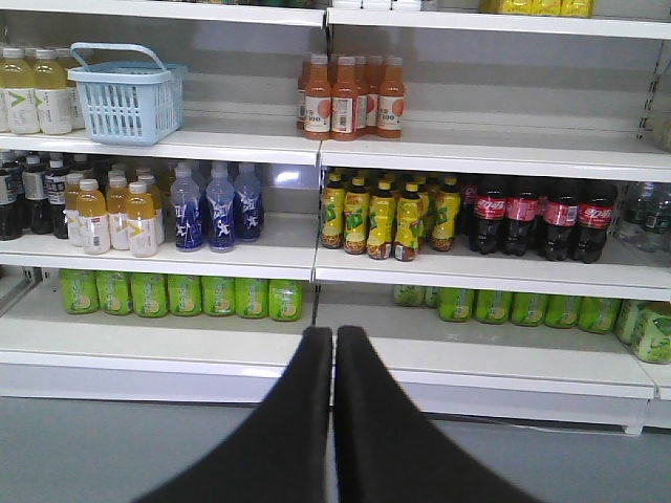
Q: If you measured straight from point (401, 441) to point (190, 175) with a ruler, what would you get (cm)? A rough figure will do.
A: Between point (401, 441) and point (190, 175), the distance is 130 cm.
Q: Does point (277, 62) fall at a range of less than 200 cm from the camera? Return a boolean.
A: true
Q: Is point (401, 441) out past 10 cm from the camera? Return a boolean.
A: false
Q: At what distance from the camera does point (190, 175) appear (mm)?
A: The estimated depth of point (190, 175) from the camera is 1305 mm.
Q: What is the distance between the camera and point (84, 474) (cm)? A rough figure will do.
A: Point (84, 474) lies at roughly 120 cm from the camera.
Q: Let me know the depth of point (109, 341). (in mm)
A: Looking through the camera, point (109, 341) is about 1405 mm away.
